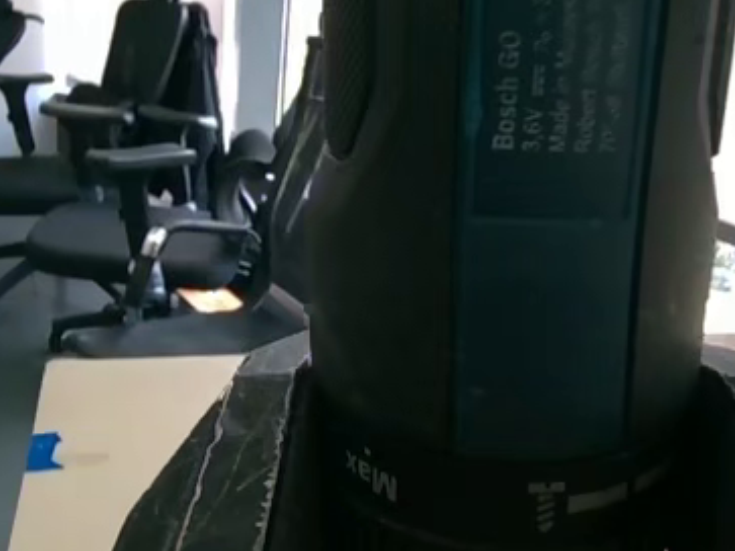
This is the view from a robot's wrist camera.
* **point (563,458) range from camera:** 7 cm
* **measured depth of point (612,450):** 7 cm
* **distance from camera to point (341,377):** 7 cm
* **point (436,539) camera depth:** 7 cm
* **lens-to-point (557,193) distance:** 6 cm
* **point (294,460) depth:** 7 cm
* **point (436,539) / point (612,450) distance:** 2 cm
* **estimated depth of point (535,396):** 7 cm
